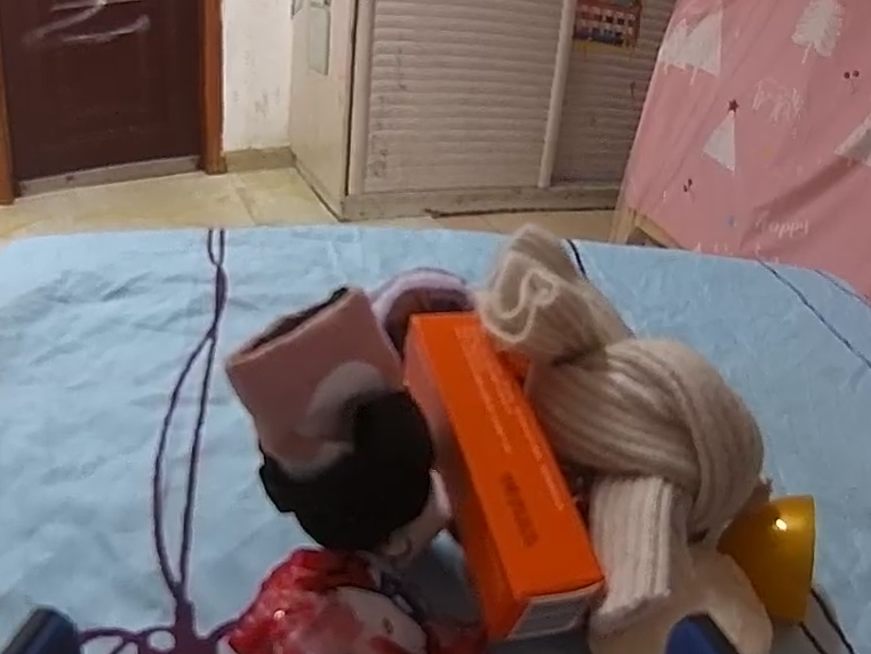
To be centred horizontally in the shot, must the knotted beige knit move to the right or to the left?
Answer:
left
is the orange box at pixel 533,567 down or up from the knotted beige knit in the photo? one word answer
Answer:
down
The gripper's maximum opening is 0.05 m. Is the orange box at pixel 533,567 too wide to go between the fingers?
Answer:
no
